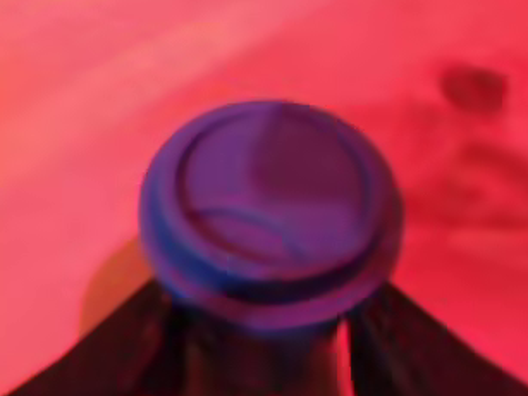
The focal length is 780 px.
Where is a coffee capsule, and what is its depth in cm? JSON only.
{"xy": [269, 210], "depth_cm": 9.9}
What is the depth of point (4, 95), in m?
0.162
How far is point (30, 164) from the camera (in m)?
0.154
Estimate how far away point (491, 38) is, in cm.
18.1
